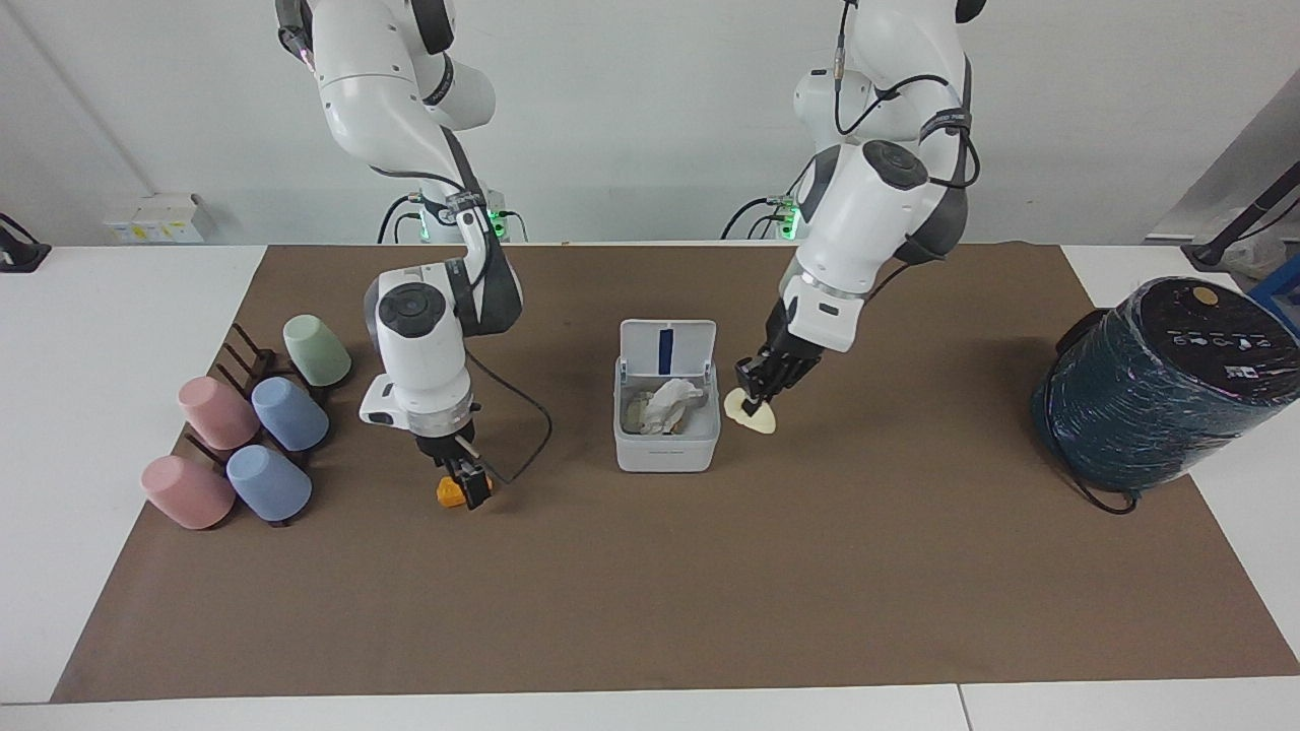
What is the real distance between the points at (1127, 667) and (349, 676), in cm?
100.1
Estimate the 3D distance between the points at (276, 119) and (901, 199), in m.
1.725
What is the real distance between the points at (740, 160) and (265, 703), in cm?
166.6
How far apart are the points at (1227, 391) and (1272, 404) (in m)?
0.055
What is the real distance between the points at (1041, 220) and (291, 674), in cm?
237.1
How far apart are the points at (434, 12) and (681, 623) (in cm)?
84.9
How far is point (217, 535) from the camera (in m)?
0.881
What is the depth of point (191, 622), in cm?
81.3
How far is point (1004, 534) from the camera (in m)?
0.911
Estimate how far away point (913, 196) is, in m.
0.576
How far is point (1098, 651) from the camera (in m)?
0.824
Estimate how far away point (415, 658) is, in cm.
79.4
